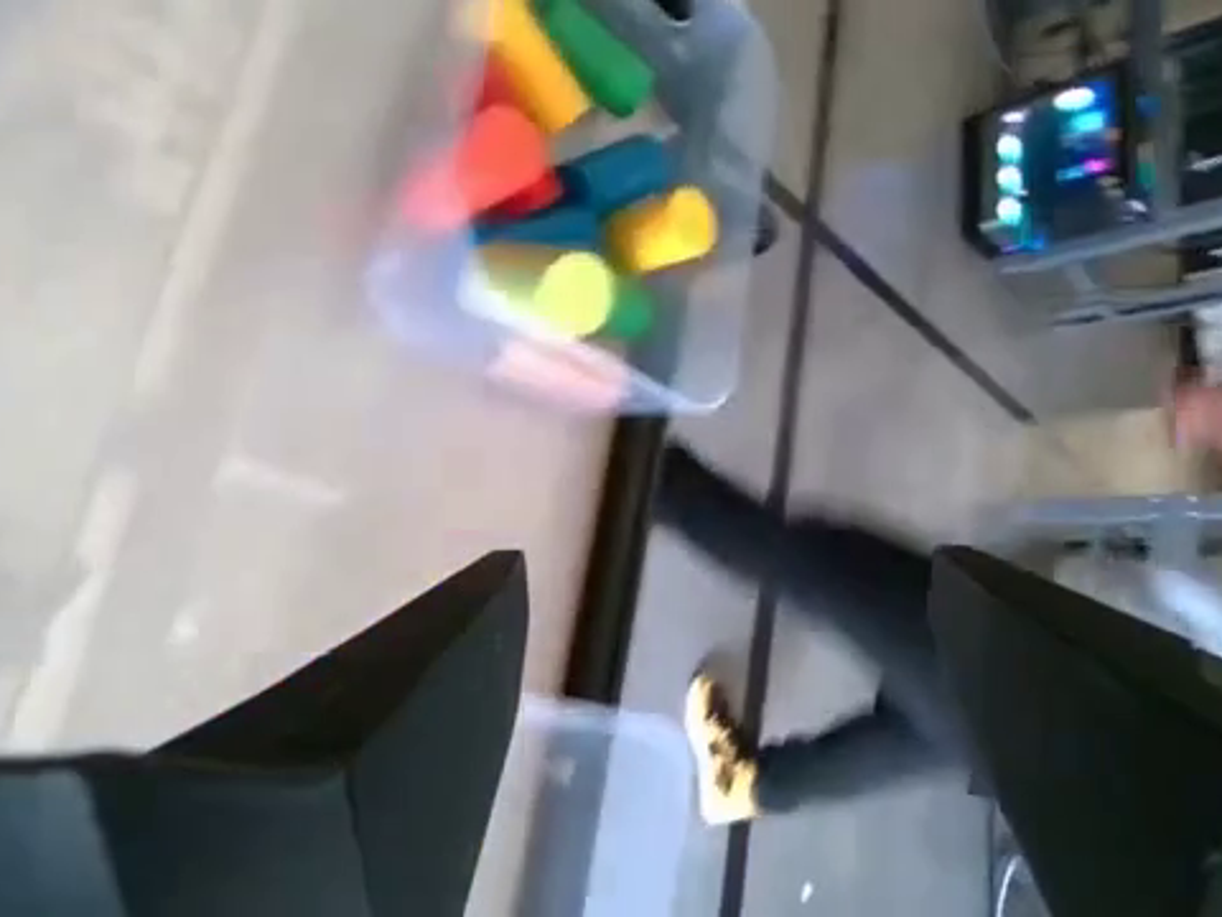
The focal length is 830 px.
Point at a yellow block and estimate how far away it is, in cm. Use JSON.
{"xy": [665, 227], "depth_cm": 35.6}
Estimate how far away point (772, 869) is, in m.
1.746
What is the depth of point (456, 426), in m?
0.348
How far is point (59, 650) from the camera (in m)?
0.243
